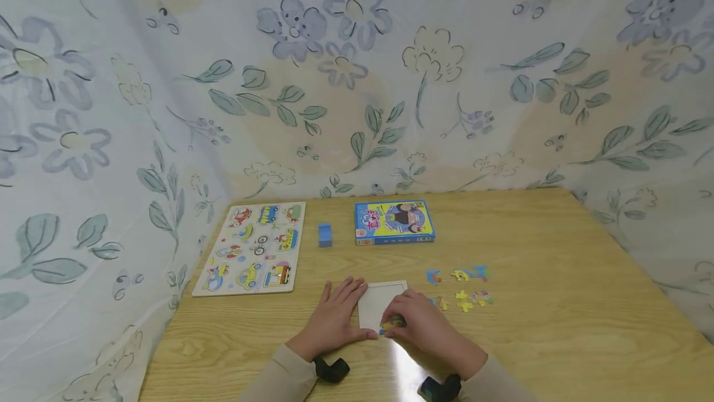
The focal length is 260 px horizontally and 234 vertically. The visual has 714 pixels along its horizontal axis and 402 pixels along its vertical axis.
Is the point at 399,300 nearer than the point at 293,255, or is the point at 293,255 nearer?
the point at 399,300

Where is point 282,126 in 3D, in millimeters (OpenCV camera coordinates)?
(-162, -186, 585)

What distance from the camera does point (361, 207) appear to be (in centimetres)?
70.8

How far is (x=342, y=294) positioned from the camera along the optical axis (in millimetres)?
533

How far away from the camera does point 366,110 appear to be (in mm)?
561

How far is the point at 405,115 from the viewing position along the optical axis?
559mm

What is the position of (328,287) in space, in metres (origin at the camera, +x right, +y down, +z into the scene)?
(-0.058, 0.208, 0.568)

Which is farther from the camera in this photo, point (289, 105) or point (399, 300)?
point (289, 105)

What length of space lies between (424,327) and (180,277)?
0.505m

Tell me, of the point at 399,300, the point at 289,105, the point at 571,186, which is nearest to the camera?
the point at 399,300

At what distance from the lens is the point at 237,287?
1.906 ft

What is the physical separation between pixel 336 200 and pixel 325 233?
0.152m

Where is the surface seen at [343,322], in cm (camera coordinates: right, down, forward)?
(-2.2, 24.6, 48.0)

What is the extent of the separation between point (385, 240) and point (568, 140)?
1.685 ft

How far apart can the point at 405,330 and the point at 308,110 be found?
1.681 ft

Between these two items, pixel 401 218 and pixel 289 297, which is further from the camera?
pixel 401 218

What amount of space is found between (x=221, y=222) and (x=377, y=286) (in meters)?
0.474

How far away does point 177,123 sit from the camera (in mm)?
549

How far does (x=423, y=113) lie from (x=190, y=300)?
0.679m

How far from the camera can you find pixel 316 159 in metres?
0.663

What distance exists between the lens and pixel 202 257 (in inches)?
25.26

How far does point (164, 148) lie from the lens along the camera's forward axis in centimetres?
49.3

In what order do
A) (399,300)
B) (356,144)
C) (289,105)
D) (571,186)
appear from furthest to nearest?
(571,186) → (356,144) → (289,105) → (399,300)
